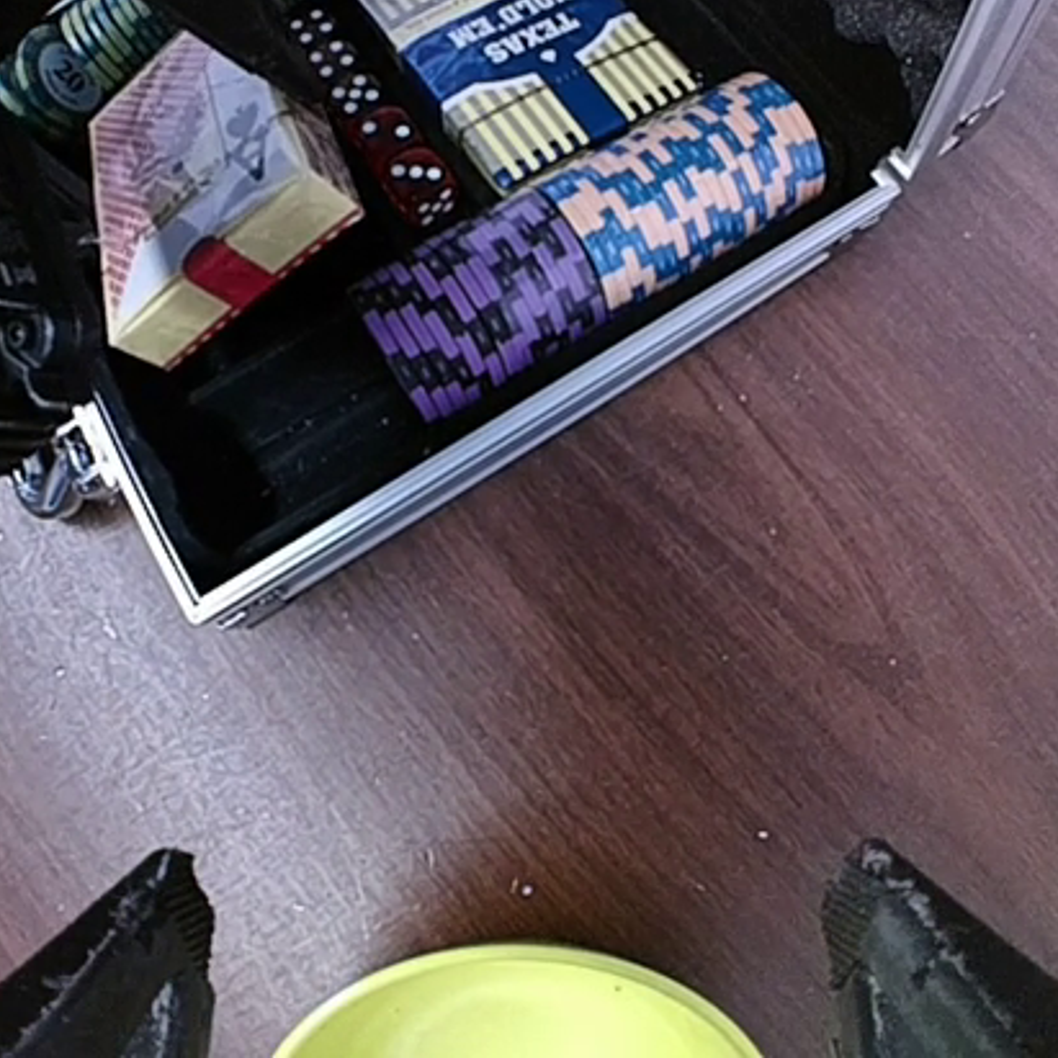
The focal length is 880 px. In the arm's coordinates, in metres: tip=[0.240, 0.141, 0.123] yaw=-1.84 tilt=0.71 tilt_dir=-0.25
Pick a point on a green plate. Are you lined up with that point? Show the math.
Green plate: at (482, 1000)
Going straight down, the gripper lands at: (526, 796)
Offset right in the picture ~ -0.011 m
Offset up in the picture ~ -0.053 m
Picture right, in the arm's axes = (cos(yaw), sin(yaw)) = (cos(-1.84), sin(-1.84)) = (-0.266, -0.964)
Picture up, in the arm's axes = (-sin(yaw), cos(yaw)) = (0.964, -0.266)
Move = offset right * picture right + offset up * picture up = -0.011 * (-0.266, -0.964) + (-0.053) * (0.964, -0.266) = (-0.048, 0.025) m
Target = tip + move = (0.240, 0.141) + (-0.048, 0.025) = (0.192, 0.166) m
Distance to move = sqrt((-0.048)**2 + 0.025**2) = 0.054 m
Lined up (within 0.02 m)? 0.054 >= 0.02, so no
